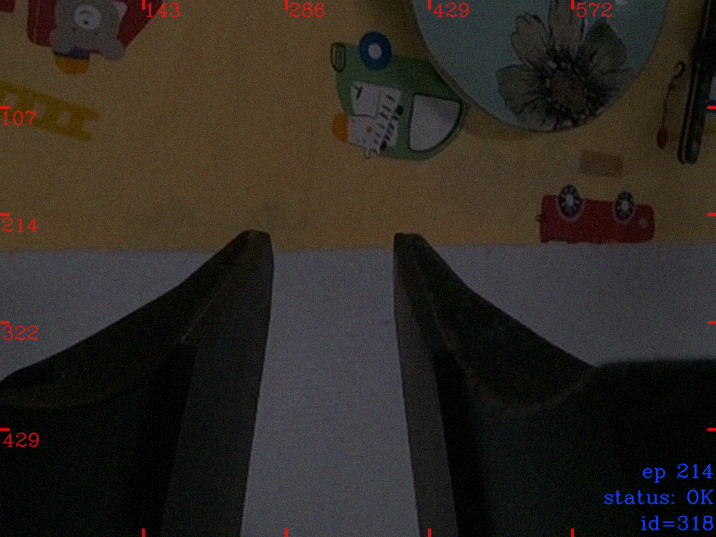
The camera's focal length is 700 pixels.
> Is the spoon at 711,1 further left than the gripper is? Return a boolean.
False
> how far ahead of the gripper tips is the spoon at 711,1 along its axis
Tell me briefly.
Roughly 0.289 m ahead of the tips.
